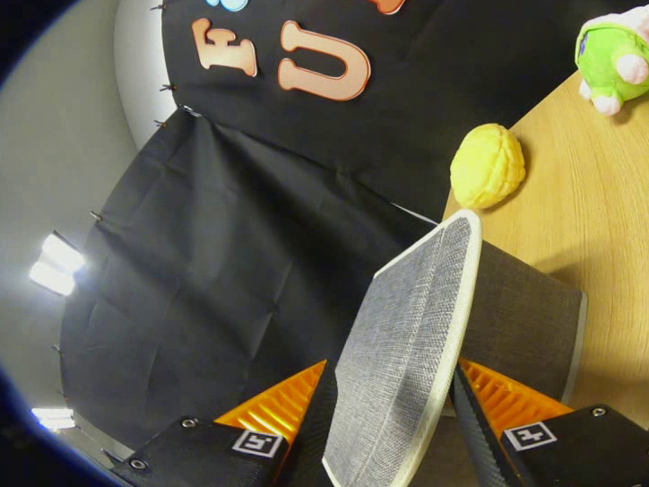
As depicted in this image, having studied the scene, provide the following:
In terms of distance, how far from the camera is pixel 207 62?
0.856 m

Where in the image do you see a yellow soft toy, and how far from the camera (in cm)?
[486, 166], 40.4 cm

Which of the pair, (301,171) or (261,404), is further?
(301,171)

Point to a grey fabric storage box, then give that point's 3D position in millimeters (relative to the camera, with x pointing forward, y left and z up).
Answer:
(524,317), at (174, -145, -65)

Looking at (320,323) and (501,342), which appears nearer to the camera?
(501,342)

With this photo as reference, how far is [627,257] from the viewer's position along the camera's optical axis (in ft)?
0.517

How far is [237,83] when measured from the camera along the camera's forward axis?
91.9 centimetres

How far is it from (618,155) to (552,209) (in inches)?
5.28

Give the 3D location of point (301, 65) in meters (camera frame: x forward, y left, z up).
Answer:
(0.730, 0.102, 0.600)

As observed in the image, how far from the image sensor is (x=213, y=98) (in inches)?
41.58

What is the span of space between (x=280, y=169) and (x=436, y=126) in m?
0.616

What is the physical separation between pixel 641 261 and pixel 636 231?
3.8 centimetres

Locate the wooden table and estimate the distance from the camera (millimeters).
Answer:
(640, 200), 153 millimeters

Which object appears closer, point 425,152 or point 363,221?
point 425,152

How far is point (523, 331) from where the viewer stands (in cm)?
17.0

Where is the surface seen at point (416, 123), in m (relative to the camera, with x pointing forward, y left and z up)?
(0.754, -0.250, 0.401)

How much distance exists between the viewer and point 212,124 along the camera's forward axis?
122.4 cm

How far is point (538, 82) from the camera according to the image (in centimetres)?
42.2

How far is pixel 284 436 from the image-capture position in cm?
7.5

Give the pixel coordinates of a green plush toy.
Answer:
(617, 63)

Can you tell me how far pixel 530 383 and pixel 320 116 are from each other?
0.988 metres
